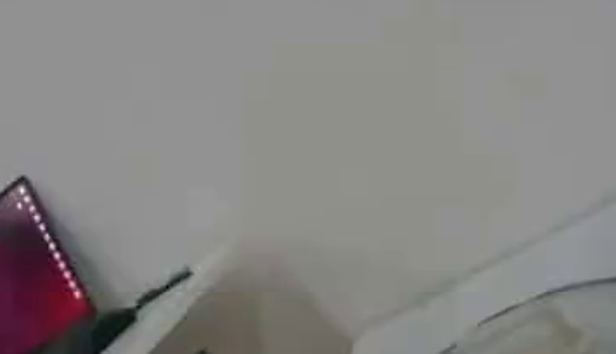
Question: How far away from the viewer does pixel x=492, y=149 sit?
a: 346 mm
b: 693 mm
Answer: b

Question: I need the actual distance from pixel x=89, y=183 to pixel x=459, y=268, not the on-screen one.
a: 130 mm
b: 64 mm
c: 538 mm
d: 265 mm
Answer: c

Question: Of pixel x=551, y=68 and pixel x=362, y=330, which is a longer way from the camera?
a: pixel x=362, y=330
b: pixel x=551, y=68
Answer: a

